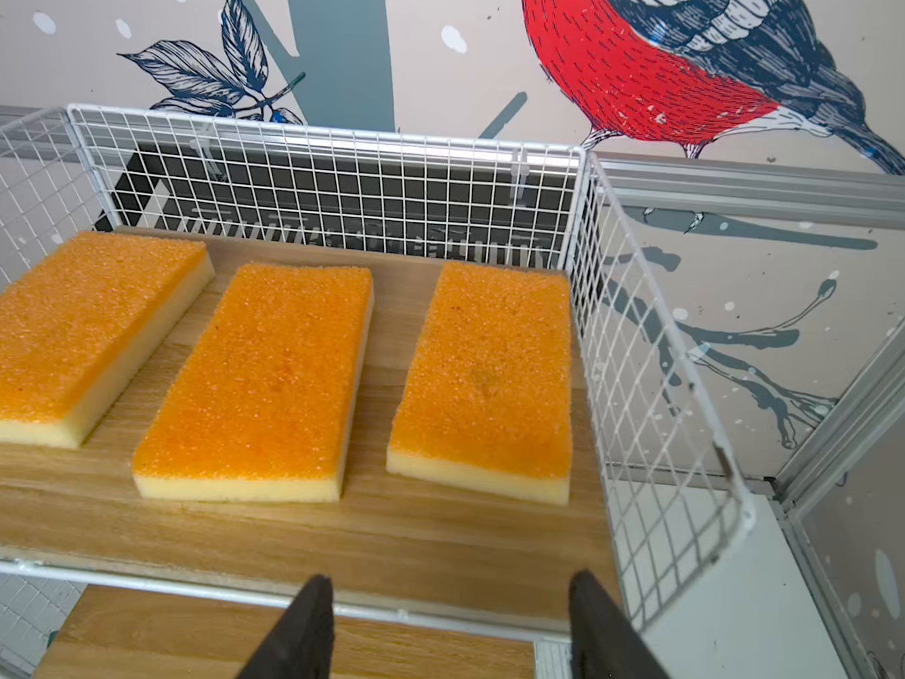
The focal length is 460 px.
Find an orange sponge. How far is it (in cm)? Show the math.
Location: (483, 419)
Endpoints: (410, 368), (570, 391)
Span in pixels = √((570 − 410)² + (391 − 368)²) = 162 px
Real span ≈ 6.6 cm
Distance = focal length × real span / span in pixels = 460 × 6.6 / 162 = 18.7 cm
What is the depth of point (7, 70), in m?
0.424
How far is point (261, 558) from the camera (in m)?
0.153
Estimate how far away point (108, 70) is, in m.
0.424
